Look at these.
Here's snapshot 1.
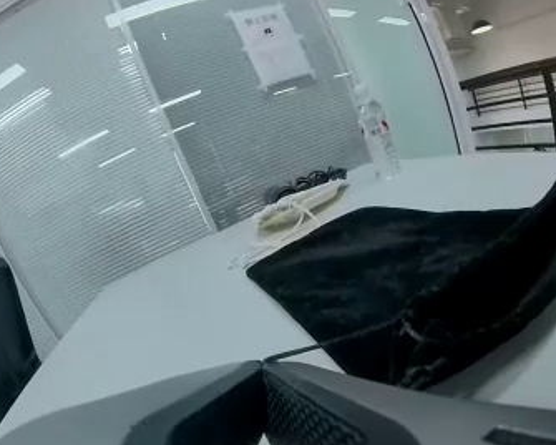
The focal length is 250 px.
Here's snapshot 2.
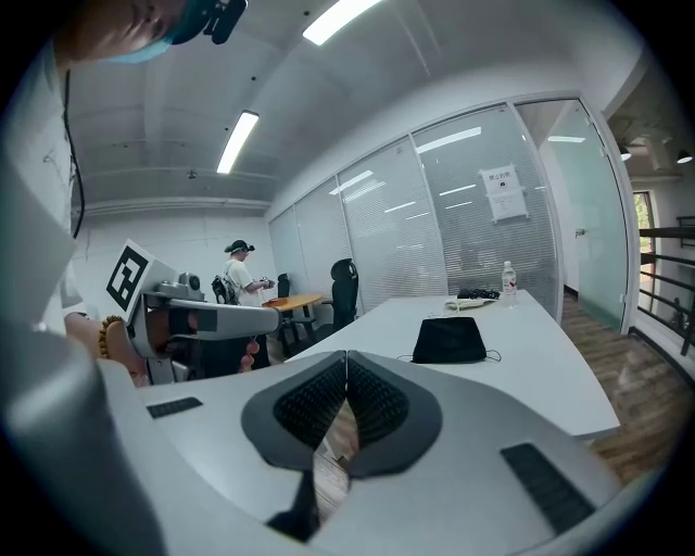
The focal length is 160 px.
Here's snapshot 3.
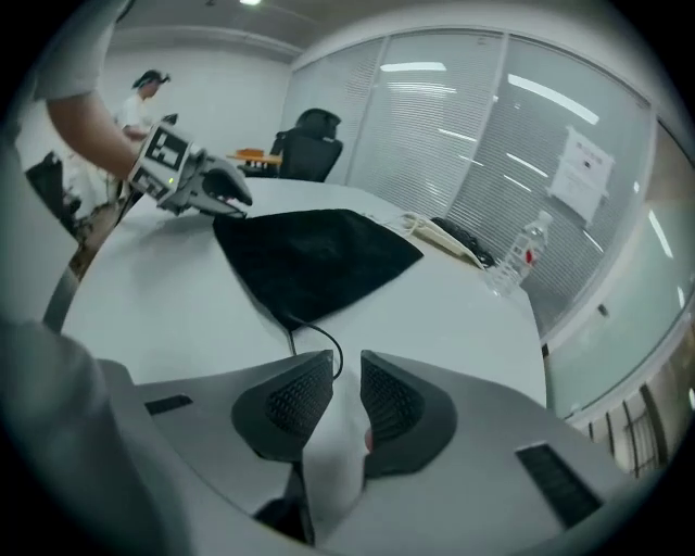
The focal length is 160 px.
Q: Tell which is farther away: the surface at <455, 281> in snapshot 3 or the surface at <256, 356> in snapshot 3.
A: The surface at <455, 281> in snapshot 3.
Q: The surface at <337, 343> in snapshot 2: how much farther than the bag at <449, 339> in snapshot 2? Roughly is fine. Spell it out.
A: Eighteen centimetres.
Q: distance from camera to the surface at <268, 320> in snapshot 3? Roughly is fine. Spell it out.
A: Fourteen centimetres.
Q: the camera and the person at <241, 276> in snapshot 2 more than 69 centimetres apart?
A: Yes.
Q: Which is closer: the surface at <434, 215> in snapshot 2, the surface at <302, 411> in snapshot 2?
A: The surface at <302, 411> in snapshot 2.
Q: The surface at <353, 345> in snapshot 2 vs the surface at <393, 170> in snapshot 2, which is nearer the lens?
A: The surface at <353, 345> in snapshot 2.
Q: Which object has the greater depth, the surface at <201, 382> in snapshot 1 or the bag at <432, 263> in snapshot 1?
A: The bag at <432, 263> in snapshot 1.
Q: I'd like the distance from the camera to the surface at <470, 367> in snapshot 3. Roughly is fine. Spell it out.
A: Fifteen centimetres.
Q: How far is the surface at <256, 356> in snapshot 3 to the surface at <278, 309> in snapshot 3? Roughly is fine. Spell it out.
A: Five centimetres.
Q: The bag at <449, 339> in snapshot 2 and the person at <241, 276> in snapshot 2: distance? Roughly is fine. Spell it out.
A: One hundred ninety-one centimetres.
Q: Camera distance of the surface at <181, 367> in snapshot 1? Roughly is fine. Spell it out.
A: Twenty-two centimetres.
